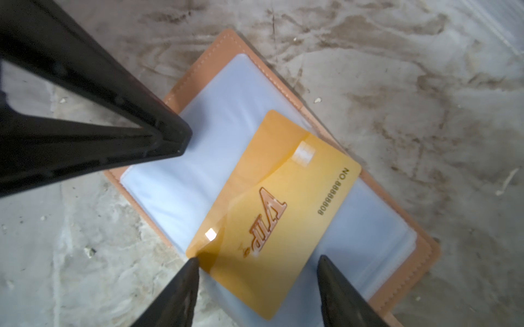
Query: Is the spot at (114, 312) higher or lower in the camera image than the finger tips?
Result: Lower
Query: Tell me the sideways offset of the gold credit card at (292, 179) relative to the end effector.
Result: Right by 0.016 m
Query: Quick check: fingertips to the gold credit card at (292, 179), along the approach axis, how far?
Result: 0.018 m
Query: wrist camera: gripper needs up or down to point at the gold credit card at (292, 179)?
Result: Up
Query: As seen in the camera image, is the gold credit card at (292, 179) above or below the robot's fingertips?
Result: Above
